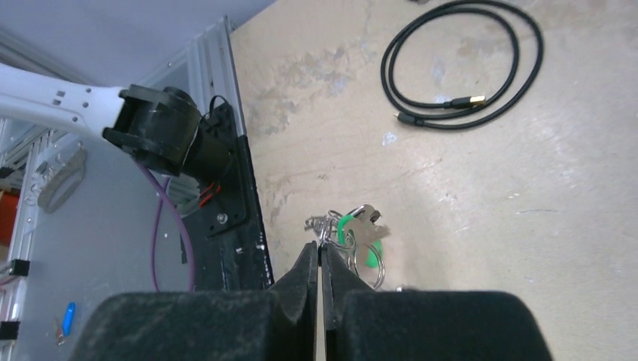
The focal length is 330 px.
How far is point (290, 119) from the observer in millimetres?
440

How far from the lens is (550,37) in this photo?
1.052ft

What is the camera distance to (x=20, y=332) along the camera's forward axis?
1.791 ft

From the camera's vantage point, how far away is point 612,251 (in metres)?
0.248

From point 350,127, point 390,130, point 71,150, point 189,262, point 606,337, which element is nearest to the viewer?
point 606,337

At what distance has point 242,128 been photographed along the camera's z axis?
0.473 metres

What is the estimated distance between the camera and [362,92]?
40.1cm

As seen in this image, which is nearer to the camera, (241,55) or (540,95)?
(540,95)

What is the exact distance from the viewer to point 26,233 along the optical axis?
64.5cm

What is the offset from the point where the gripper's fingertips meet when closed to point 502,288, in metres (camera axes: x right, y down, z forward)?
(0.150, 0.061, 0.124)

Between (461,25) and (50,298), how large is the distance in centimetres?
73.9

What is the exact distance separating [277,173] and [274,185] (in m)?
0.016

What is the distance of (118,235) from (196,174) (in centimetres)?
21.6

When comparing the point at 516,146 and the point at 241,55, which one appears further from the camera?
the point at 241,55

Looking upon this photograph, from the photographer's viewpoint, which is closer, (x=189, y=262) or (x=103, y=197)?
(x=189, y=262)

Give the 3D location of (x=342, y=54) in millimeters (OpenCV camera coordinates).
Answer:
(23, -174, 436)

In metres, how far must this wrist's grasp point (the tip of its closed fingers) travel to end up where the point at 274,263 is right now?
0.245

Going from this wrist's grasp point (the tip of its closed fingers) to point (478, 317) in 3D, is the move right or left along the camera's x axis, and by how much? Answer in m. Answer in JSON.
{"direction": "right", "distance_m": 0.017}

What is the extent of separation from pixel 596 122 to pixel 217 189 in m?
0.417

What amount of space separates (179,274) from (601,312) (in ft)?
1.446

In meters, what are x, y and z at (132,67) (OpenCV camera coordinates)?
(-0.374, -0.228, 0.629)

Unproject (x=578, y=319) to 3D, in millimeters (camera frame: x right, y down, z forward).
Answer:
(192, 102, 244)

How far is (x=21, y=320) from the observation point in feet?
1.832

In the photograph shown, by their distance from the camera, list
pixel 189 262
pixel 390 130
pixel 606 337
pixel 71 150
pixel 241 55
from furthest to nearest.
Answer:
1. pixel 71 150
2. pixel 241 55
3. pixel 189 262
4. pixel 390 130
5. pixel 606 337

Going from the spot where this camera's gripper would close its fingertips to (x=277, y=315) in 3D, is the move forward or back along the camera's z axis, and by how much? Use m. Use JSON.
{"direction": "back", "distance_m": 0.109}

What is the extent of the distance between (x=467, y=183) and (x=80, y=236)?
2.034 ft

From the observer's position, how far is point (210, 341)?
3.1 centimetres
